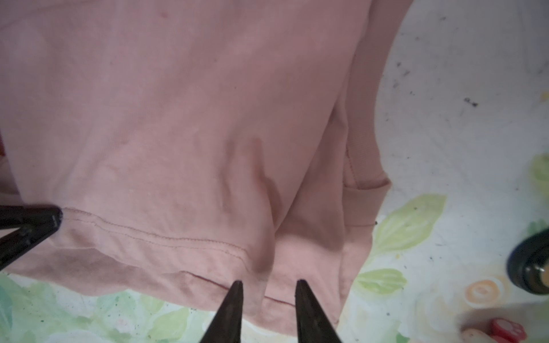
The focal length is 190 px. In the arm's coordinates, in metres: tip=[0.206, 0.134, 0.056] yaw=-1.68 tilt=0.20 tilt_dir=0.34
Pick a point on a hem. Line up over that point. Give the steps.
Hem: at (178, 240)
Spot straight below the gripper: (271, 255)
Error right in the picture ≈ -0.061 m
Error up in the picture ≈ 0.004 m
Picture right, in the arm's axes = (cos(yaw), sin(yaw)) = (cos(-1.68), sin(-1.68)) = (-0.109, -0.994)
Picture up, in the arm's axes = (-sin(yaw), cos(yaw)) = (0.994, -0.109)
Move = error right × picture right + error up × picture up = -0.061 × (-0.109, -0.994) + 0.004 × (0.994, -0.109) = (0.011, 0.060) m
Target = tip + move = (0.206, 0.134) + (0.011, 0.060) = (0.217, 0.194) m
Length of the move = √(0.011² + 0.060²) = 0.061 m
Already lined up (within 0.02 m)? 0.061 ≥ 0.02, so no
